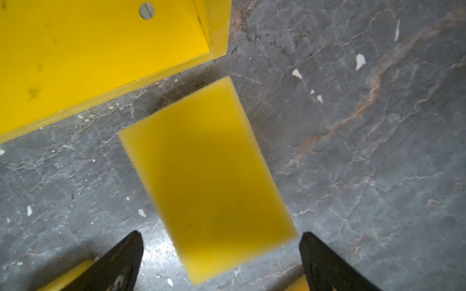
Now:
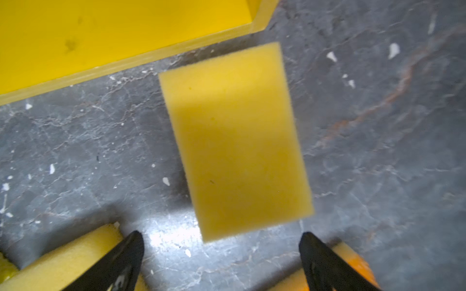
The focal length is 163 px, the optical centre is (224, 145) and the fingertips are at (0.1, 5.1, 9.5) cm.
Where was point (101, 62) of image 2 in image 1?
[65, 106]
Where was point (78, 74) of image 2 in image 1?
[44, 119]
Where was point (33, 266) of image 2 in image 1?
out of view
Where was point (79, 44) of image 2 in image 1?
[41, 91]
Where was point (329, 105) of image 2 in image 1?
[299, 122]
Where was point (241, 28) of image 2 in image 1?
[200, 57]
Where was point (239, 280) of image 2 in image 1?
out of view
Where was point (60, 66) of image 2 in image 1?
[25, 113]
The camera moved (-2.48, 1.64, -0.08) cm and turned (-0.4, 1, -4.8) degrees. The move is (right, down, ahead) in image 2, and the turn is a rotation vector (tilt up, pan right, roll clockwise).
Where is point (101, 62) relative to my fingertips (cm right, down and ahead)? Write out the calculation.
Same point in image 1: (65, 106)
Lens distortion: small
With the camera's turn undone = (65, 106) rotated by (0.4, -1, 4.8) degrees = (63, 91)
Disparity in x = 63 − 101 = -38 px
Pixels from centre = 63 − 224 = -161 px
Depth = (focal length × move right − pixels from centre × move ahead) ÷ disparity = (163 × (-2.48) − (-161) × (-0.08)) ÷ (-38) = (-404.24 − 12.88) ÷ (-38) = -417.12 ÷ (-38) = 11.0 cm
Right of the camera ≈ -8.3 cm
Down from the camera ≈ -5.2 cm
Offset = (right, down, depth) − fingertips = (-8.3, -5.2, 11.0) − (0.1, 5.1, 9.5) = (-8.4, -10.3, 1.5) cm
Would closing now pinch that exact spot? no
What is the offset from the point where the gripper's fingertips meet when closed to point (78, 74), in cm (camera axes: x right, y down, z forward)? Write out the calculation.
Same point in image 1: (44, 119)
Lens distortion: small
With the camera's turn undone = (44, 119) rotated by (0.4, -1, 4.8) degrees = (40, 102)
Disparity in x = 40 − 78 = -38 px
Pixels from centre = 40 − 224 = -184 px
Depth = (focal length × move right − pixels from centre × move ahead) ÷ disparity = (163 × (-2.48) − (-184) × (-0.08)) ÷ (-38) = (-404.24 − 14.72) ÷ (-38) = -418.96 ÷ (-38) = 11.0 cm
Right of the camera ≈ -9.8 cm
Down from the camera ≈ -4.5 cm
Offset = (right, down, depth) − fingertips = (-9.8, -4.5, 11.0) − (0.1, 5.1, 9.5) = (-9.9, -9.6, 1.5) cm
Would closing now pinch that exact spot? no
